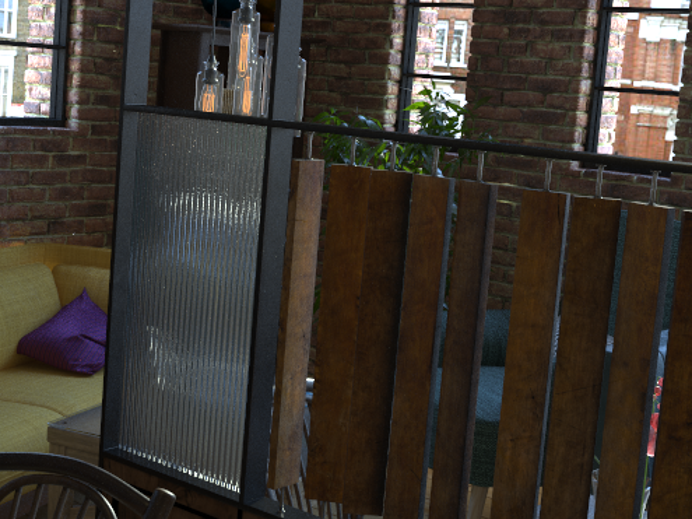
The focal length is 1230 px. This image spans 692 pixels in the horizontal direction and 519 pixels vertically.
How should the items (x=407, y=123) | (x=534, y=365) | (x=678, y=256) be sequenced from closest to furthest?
(x=678, y=256) → (x=534, y=365) → (x=407, y=123)

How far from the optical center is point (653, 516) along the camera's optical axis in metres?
1.50

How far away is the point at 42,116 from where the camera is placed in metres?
4.94

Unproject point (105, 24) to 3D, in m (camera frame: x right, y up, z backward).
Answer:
(-0.98, 0.96, -4.96)

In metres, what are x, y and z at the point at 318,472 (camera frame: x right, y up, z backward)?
(-0.04, -0.31, -1.83)

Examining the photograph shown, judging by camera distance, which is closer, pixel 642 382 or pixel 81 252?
pixel 642 382

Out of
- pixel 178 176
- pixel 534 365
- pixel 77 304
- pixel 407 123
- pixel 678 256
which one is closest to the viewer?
pixel 678 256

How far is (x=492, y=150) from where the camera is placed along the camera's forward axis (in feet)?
5.26

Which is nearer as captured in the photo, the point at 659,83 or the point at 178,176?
the point at 178,176

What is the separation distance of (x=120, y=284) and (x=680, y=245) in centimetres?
100

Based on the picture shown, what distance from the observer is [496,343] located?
15.0 feet

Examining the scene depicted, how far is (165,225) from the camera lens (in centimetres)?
203

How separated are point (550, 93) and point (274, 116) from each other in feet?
10.6

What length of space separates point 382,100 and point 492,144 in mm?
3846

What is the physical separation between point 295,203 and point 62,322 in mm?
2842

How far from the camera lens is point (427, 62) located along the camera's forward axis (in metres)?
5.42

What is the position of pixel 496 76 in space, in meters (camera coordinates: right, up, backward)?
(0.61, 0.75, -5.04)

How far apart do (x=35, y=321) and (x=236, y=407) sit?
9.00 feet

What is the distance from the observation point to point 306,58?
546 centimetres

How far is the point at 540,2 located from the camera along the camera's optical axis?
16.1 feet

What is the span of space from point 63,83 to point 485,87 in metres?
1.73

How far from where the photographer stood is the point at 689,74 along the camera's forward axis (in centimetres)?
455
